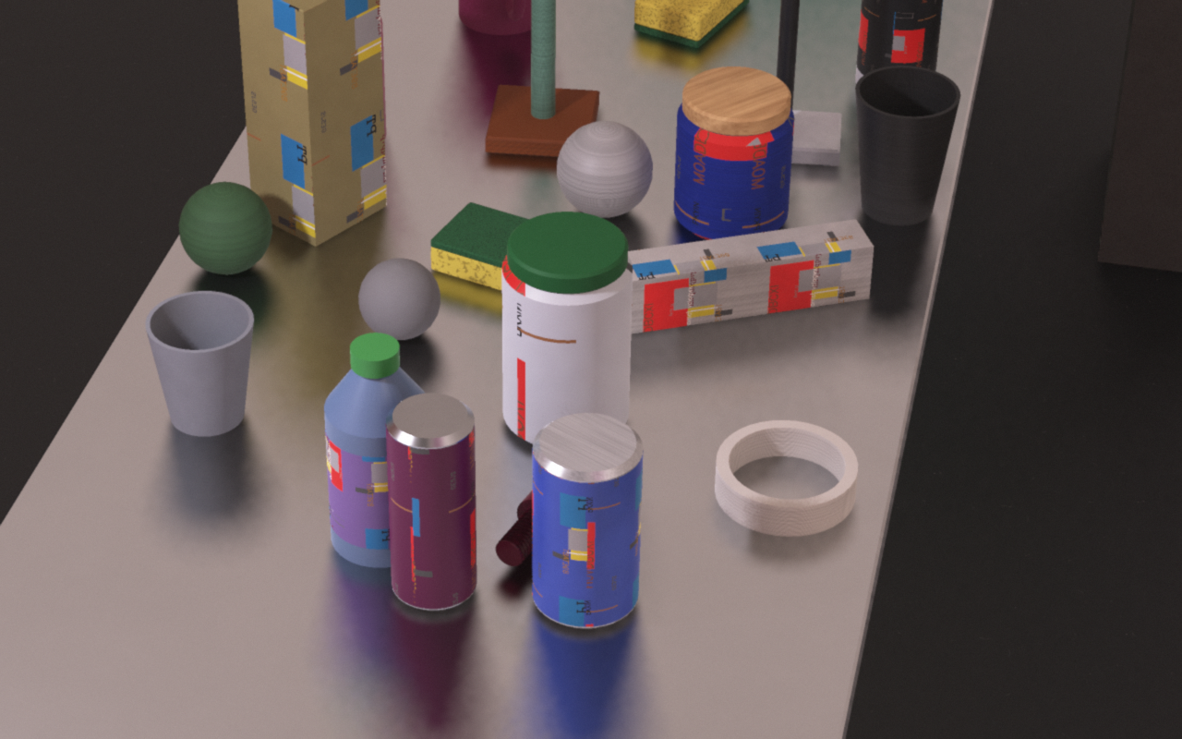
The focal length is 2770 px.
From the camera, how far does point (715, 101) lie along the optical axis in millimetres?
2002

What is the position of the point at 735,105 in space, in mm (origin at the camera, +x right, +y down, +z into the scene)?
(104, -190, 1998)

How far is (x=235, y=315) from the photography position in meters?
1.848

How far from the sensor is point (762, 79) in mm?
2028

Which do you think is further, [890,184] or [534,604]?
[890,184]

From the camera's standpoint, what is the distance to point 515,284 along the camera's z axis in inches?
70.03

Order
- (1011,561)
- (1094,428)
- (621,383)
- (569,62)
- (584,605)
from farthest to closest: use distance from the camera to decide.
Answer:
1. (1094,428)
2. (1011,561)
3. (569,62)
4. (621,383)
5. (584,605)

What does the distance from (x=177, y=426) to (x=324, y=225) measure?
0.245 m

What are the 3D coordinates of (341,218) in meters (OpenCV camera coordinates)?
(-0.185, -0.112, 2.044)

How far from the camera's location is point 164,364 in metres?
1.812

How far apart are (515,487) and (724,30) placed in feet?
2.091

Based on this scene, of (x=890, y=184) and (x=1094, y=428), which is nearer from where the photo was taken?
(x=890, y=184)

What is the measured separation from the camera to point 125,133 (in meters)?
3.622

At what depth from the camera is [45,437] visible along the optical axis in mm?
3092

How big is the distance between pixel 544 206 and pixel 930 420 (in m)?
1.150

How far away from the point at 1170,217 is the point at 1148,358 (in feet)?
0.671

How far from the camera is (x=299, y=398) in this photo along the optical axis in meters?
1.884
